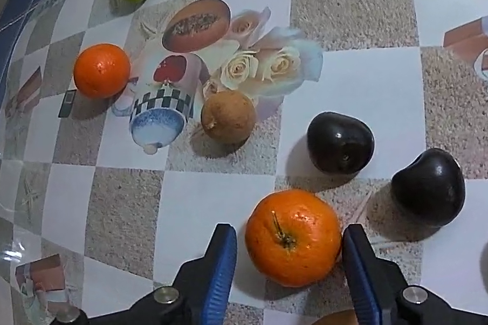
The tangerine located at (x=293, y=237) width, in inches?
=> Looks like 1.4 inches.
